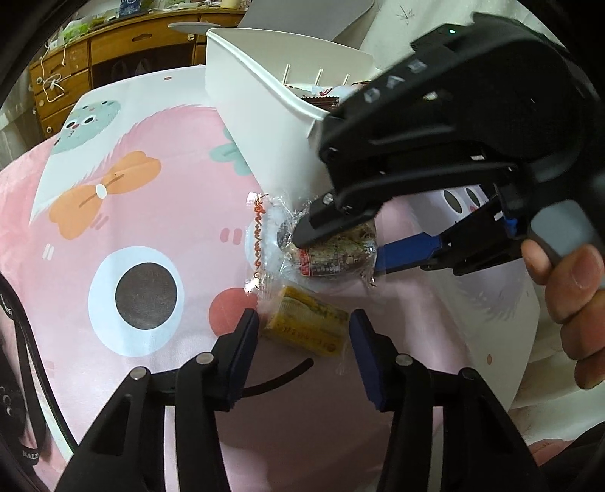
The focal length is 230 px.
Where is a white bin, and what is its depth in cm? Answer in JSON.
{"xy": [269, 123], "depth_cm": 12.1}
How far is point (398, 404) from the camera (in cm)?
6.1
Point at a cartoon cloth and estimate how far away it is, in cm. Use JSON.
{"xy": [127, 216], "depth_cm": 13.0}
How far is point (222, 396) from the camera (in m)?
0.06
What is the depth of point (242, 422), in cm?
10.0
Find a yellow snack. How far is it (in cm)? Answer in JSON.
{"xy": [303, 321], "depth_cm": 11.7}
